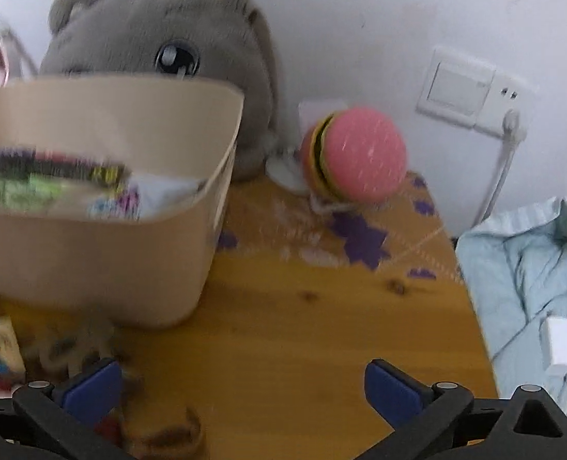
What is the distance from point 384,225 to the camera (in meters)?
0.41

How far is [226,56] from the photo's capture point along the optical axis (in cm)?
35.9

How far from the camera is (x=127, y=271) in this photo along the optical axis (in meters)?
0.22

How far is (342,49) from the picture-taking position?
41.1 centimetres

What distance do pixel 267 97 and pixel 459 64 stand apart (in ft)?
0.80

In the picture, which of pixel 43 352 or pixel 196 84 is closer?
pixel 43 352

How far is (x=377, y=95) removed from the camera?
17.67 inches

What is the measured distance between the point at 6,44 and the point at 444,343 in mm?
576

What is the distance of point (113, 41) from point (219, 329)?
0.982ft

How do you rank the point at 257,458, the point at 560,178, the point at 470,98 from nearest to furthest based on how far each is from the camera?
the point at 257,458 → the point at 470,98 → the point at 560,178

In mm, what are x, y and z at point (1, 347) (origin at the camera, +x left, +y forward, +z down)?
(198, 210, 79)

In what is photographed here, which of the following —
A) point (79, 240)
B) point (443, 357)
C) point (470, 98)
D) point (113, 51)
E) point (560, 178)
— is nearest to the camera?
point (79, 240)

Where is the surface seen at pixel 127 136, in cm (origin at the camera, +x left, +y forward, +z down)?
(15.9, 37.3, -10.2)

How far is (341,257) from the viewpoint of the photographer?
36.7 cm

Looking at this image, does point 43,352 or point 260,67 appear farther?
point 260,67

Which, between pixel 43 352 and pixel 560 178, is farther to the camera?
pixel 560 178

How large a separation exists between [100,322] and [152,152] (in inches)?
8.09

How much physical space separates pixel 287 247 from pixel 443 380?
7.37 inches

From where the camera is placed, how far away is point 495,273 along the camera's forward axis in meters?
0.45

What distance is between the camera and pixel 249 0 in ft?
1.16

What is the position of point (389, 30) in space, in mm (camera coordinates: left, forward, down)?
(-126, 394, -232)

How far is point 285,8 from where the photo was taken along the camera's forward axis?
0.38m

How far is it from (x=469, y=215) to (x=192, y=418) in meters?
0.52
